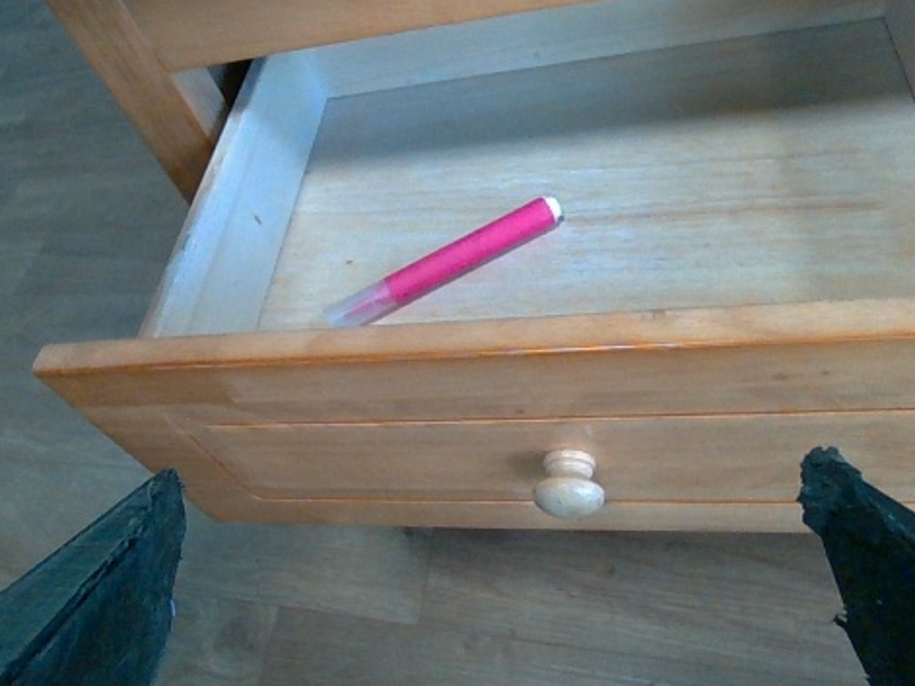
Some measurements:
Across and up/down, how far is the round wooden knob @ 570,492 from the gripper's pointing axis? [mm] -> Aligning the claw with the round wooden knob @ 570,492 in the gripper's own frame takes 43 millimeters to the right and 117 millimeters down.
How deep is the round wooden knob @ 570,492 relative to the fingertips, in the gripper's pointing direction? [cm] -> The round wooden knob @ 570,492 is 13 centimeters ahead.
